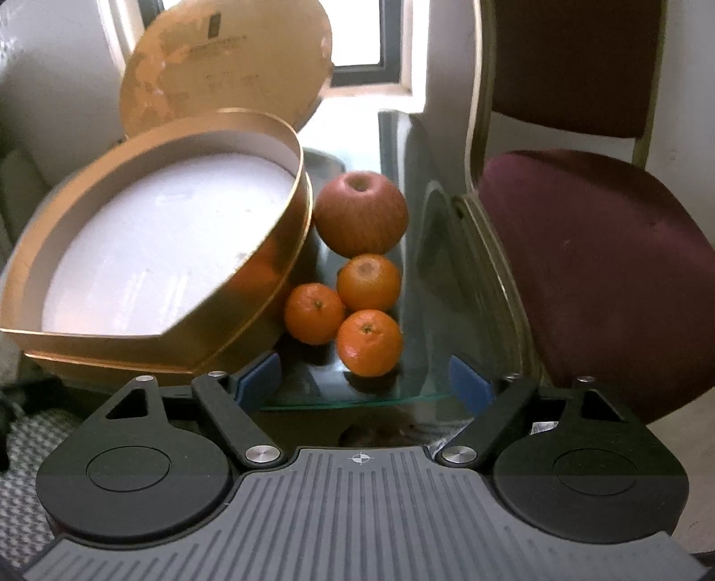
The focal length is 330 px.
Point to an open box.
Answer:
(267, 269)

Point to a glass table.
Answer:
[428,250]

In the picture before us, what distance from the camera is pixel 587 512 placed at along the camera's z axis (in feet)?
0.120

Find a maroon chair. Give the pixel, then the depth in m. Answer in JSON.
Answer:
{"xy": [594, 250], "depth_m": 0.297}

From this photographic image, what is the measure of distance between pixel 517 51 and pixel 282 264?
1.272ft

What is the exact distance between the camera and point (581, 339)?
0.249 m

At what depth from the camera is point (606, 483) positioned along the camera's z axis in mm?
42

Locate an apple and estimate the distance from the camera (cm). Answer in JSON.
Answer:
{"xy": [361, 214], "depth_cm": 24.9}

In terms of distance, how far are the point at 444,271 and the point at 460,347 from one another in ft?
0.284

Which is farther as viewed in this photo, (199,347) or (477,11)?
(477,11)

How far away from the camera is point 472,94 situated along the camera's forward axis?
1.211ft

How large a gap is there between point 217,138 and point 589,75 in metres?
0.514

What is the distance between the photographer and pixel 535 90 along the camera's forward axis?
0.348 meters

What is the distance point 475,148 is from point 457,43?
155 mm

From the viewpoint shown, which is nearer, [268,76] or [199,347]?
[199,347]

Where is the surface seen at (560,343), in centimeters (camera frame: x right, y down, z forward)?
(17.4, 5.0, 26.0)

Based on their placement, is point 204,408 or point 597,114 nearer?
point 204,408

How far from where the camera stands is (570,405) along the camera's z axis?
7.2 centimetres

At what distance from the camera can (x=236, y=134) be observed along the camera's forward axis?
341 millimetres

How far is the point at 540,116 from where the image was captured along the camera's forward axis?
0.376 metres

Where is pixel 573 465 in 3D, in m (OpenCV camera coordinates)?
(0.040, 0.035, 0.049)
